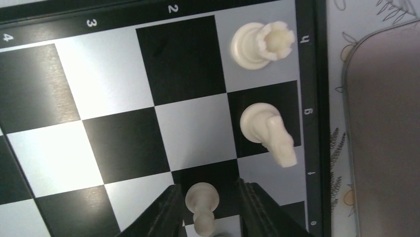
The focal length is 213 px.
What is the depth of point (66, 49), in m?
0.083
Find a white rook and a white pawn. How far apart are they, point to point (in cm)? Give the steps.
White rook: pixel (260, 43), depth: about 6.2 cm
White pawn: pixel (201, 198), depth: about 9.9 cm
Offset in the image plane: about 6.2 cm
Depth offset = 9.9 - 6.2 = 3.7 cm
Total distance = sqrt(offset in the image plane^2 + depth offset^2) = sqrt(6.2^2 + 3.7^2) = 7.2 cm
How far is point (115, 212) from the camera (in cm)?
10.3
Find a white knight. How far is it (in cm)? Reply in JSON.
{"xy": [270, 130], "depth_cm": 7.3}
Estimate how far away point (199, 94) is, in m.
0.091
